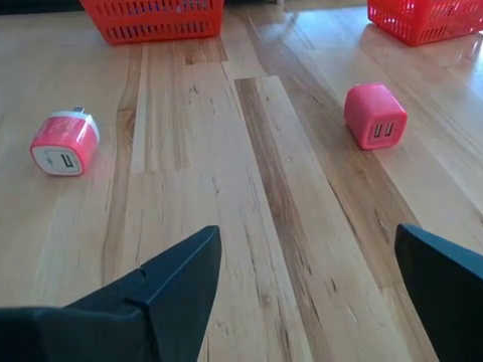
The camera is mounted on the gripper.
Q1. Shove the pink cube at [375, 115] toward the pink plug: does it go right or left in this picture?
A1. Left.

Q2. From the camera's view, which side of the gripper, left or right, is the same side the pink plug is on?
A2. Left.

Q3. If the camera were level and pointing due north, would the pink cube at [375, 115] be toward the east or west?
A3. East.

